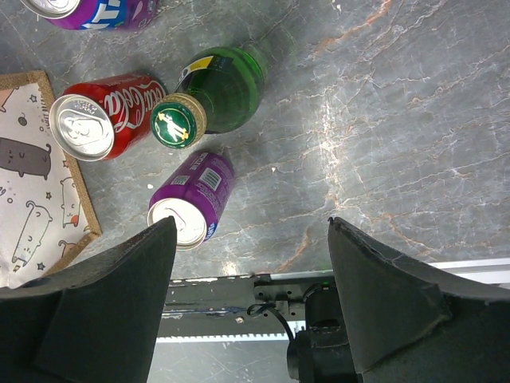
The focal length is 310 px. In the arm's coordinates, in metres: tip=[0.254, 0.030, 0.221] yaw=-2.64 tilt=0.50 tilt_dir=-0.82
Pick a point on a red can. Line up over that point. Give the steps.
Red can: pixel (100, 117)
Spot straight below the gripper: (277, 131)
Offset right in the picture ≈ -0.131 m
Offset up in the picture ≈ 0.033 m
Picture right, in the arm's axes = (cos(yaw), sin(yaw)) = (cos(-2.64), sin(-2.64)) = (-0.877, -0.481)
Picture up, in the arm's axes = (-sin(yaw), cos(yaw)) = (0.481, -0.877)
Move = offset right × picture right + offset up × picture up = -0.131 × (-0.877, -0.481) + 0.033 × (0.481, -0.877) = (0.131, 0.034) m
Target = tip + move = (0.254, 0.030) + (0.131, 0.034) = (0.385, 0.064) m
Distance to move = √(0.131² + 0.034²) = 0.135 m
Lined up before moving (within 0.02 m)? 0.135 ≥ 0.02, so no
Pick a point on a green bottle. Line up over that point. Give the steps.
Green bottle: pixel (217, 97)
Spot straight below the gripper: (277, 131)
Offset right in the picture ≈ -0.030 m
Offset up in the picture ≈ 0.052 m
Picture right, in the arm's axes = (cos(yaw), sin(yaw)) = (cos(-2.64), sin(-2.64)) = (-0.877, -0.481)
Picture up, in the arm's axes = (-sin(yaw), cos(yaw)) = (0.481, -0.877)
Move = offset right × picture right + offset up × picture up = -0.030 × (-0.877, -0.481) + 0.052 × (0.481, -0.877) = (0.051, -0.031) m
Target = tip + move = (0.254, 0.030) + (0.051, -0.031) = (0.305, -0.001) m
Distance to move = √(0.051² + (-0.031)²) = 0.060 m
Lined up before moving (within 0.02 m)? 0.060 ≥ 0.02, so no
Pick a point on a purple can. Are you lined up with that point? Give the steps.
Purple can: pixel (194, 195)
Spot straight below the gripper: (277, 131)
Offset right in the picture ≈ -0.064 m
Offset up in the picture ≈ -0.034 m
Picture right, in the arm's axes = (cos(yaw), sin(yaw)) = (cos(-2.64), sin(-2.64)) = (-0.877, -0.481)
Picture up, in the arm's axes = (-sin(yaw), cos(yaw)) = (0.481, -0.877)
Move = offset right × picture right + offset up × picture up = -0.064 × (-0.877, -0.481) + (-0.034) × (0.481, -0.877) = (0.040, 0.061) m
Target = tip + move = (0.254, 0.030) + (0.040, 0.061) = (0.294, 0.091) m
Distance to move = √(0.040² + 0.061²) = 0.073 m
Lined up (within 0.02 m)? 0.073 ≥ 0.02, so no
